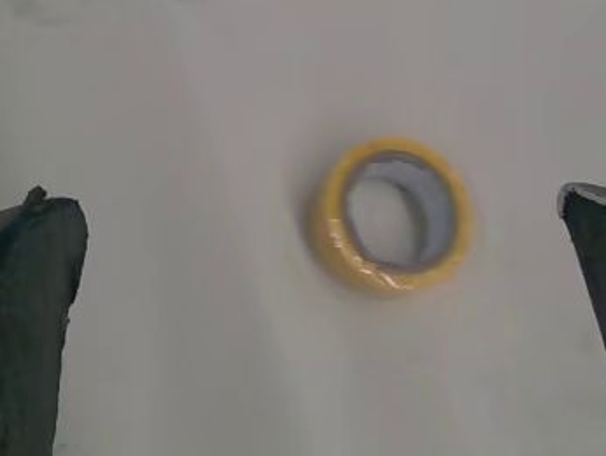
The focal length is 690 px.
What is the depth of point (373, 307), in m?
0.20
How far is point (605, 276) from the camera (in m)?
0.09
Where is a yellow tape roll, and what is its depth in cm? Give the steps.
Pixel: (403, 162)
Opposite edges: (321, 193), (468, 241)
Size in pixels = √((468 − 321)² + (241 − 193)²) = 155 px
Real size ≈ 4.5 cm
Depth = focal length × real size / size in pixels = 690 × 4.5 / 155 = 20.0 cm
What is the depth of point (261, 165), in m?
0.21
